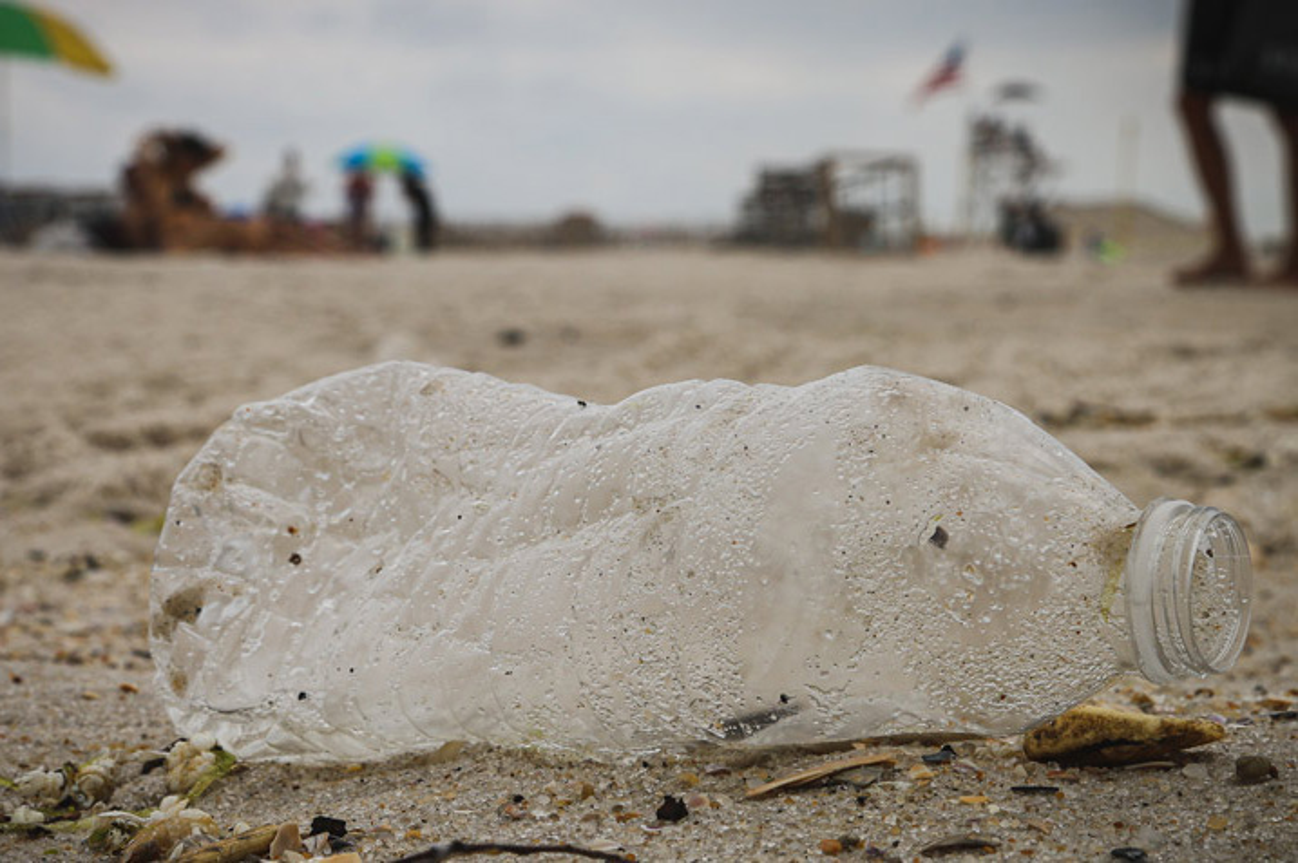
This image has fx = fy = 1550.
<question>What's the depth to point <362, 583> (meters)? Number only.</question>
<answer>0.265</answer>
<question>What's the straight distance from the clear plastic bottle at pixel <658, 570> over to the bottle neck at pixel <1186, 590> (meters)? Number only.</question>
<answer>0.083</answer>
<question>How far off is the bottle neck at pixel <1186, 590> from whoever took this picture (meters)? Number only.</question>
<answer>0.238</answer>
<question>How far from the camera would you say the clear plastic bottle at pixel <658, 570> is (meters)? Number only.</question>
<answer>0.254</answer>
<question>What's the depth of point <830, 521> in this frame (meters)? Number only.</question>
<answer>0.251</answer>
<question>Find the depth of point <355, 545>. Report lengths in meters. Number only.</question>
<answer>0.268</answer>
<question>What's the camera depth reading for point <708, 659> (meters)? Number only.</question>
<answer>0.251</answer>
